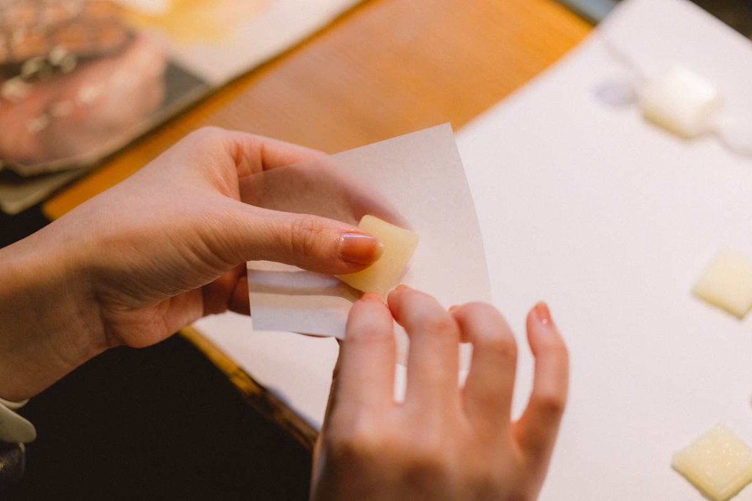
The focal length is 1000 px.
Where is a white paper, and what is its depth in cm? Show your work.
Location: (410, 204)
Edge pixels: (250, 294), (465, 181)
Size in the image = √((465 - 250)² + (294 - 181)²) = 243 px
Actual size ≈ 9.3 cm
Depth = focal length × actual size / size in the image = 1000 × 9.3 / 243 = 38.3 cm
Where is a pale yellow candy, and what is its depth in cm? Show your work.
Location: (388, 259)
Edge pixels: (367, 291), (398, 226)
Size in the image = √((398 - 367)² + (291 - 226)²) = 72 px
Actual size ≈ 2.7 cm
Depth = focal length × actual size / size in the image = 1000 × 2.7 / 72 = 37.5 cm
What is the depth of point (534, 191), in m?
0.502
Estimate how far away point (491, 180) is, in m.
0.508
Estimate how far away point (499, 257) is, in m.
0.478
